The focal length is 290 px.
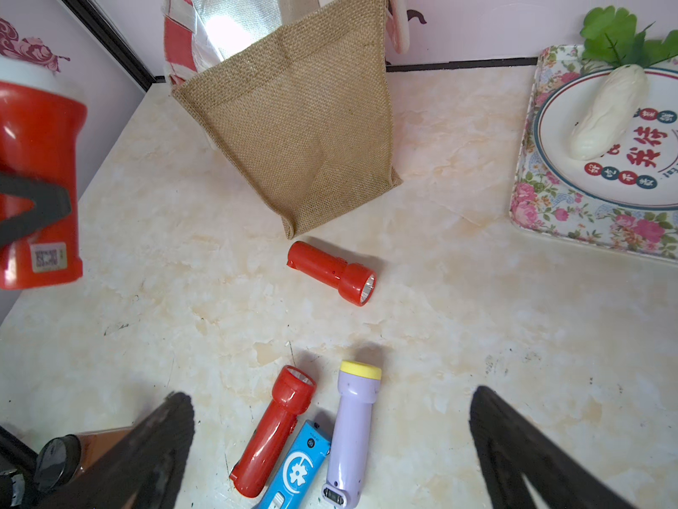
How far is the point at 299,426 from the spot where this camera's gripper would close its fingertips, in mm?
285

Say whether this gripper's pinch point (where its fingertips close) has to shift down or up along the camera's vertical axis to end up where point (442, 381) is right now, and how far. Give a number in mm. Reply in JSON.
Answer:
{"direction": "down", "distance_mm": 83}

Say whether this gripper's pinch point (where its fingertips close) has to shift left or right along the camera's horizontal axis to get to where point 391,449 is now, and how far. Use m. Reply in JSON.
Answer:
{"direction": "right", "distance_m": 0.057}

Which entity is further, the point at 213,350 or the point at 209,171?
the point at 209,171

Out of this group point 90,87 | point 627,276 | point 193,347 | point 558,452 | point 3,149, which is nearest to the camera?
point 558,452

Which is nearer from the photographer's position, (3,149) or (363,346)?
(3,149)

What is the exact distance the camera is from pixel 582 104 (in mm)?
378

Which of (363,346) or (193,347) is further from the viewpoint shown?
(193,347)

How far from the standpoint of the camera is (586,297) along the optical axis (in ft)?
1.046

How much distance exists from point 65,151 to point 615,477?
0.484 meters

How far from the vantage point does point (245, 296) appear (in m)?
0.419

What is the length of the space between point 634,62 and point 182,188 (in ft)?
2.327

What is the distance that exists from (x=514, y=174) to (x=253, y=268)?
38.9 cm

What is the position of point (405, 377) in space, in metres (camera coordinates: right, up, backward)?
(0.076, -0.130, -0.332)

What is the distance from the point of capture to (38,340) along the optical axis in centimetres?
48.4

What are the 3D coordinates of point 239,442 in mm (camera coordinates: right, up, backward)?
(-121, -212, -349)

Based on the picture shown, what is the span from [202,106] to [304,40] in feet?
0.337

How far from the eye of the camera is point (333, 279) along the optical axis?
0.359m

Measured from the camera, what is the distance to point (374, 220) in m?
0.413

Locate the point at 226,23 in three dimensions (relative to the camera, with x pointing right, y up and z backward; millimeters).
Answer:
(-157, 302, -385)

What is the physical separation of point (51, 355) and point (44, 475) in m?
0.270

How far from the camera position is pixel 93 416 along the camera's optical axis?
0.408 m

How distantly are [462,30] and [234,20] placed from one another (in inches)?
14.40

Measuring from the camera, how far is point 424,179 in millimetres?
418

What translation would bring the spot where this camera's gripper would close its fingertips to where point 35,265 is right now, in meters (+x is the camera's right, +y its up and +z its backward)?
(-0.174, 0.041, -0.063)

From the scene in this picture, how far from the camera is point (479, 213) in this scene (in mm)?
380

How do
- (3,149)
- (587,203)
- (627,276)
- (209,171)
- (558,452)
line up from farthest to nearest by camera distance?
(209,171), (587,203), (627,276), (3,149), (558,452)
